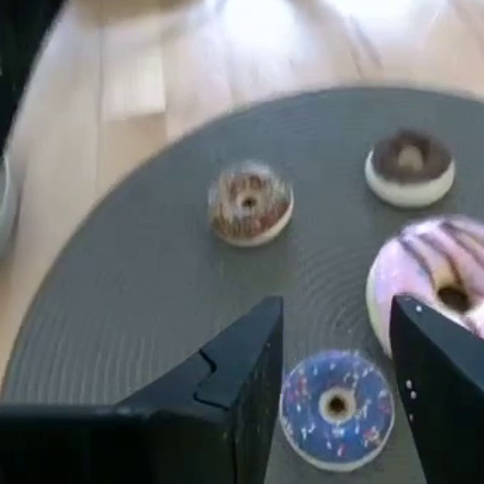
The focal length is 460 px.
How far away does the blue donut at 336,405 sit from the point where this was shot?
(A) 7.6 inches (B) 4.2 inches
A

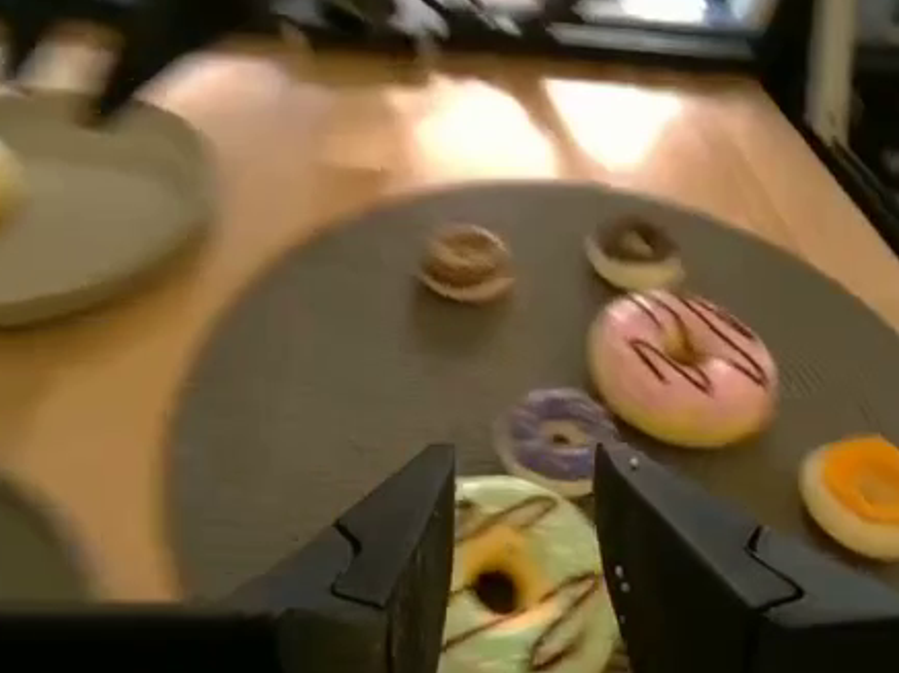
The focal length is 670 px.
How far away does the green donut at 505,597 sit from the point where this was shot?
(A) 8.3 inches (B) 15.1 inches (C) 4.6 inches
A

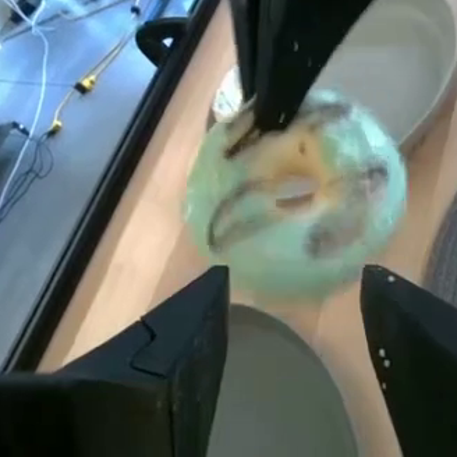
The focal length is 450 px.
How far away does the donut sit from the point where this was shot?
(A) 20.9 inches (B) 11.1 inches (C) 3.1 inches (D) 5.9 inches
D

